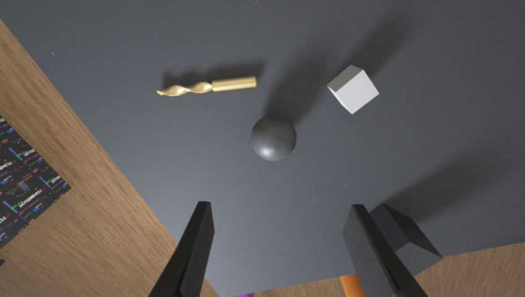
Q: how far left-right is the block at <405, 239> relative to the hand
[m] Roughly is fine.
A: Right: 0.14 m.
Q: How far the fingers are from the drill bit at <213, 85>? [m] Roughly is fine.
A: Approximately 0.13 m.
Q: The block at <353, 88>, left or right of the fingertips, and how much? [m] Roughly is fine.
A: Right: 0.06 m.
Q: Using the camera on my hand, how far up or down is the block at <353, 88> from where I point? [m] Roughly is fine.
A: Up: 0.04 m.
